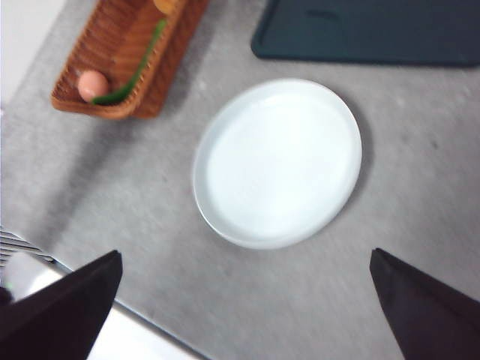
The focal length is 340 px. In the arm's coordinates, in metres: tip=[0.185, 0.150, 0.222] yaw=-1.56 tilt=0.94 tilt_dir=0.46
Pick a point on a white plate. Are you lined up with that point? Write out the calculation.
White plate: at (279, 157)
Spot straight below the gripper: (367, 306)
Error right in the image ≈ -0.066 m
Error up in the image ≈ 0.150 m
Image right, in the arm's axes = (cos(yaw), sin(yaw)) = (cos(-1.56), sin(-1.56)) = (0.011, -1.000)
Image up, in the arm's axes = (-sin(yaw), cos(yaw)) = (1.000, 0.011)
Move = error right × image right + error up × image up = -0.066 × (0.011, -1.000) + 0.150 × (1.000, 0.011) = (0.149, 0.068) m
New position = tip + move = (0.185, 0.150) + (0.149, 0.068) = (0.334, 0.218) m
Length of the move = √(0.149² + 0.068²) = 0.164 m
Lined up (within 0.02 m)? 0.164 ≥ 0.02, so no
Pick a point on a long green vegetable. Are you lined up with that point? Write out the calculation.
Long green vegetable: at (118, 95)
Spot straight below the gripper: (367, 306)
Error right in the image ≈ -0.279 m
Error up in the image ≈ 0.278 m
Image right, in the arm's axes = (cos(yaw), sin(yaw)) = (cos(-1.56), sin(-1.56)) = (0.011, -1.000)
Image up, in the arm's axes = (-sin(yaw), cos(yaw)) = (1.000, 0.011)
Move = error right × image right + error up × image up = -0.279 × (0.011, -1.000) + 0.278 × (1.000, 0.011) = (0.275, 0.282) m
New position = tip + move = (0.185, 0.150) + (0.275, 0.282) = (0.460, 0.432) m
Length of the move = √(0.275² + 0.282²) = 0.394 m
Lined up (within 0.02 m)? 0.394 ≥ 0.02, so no
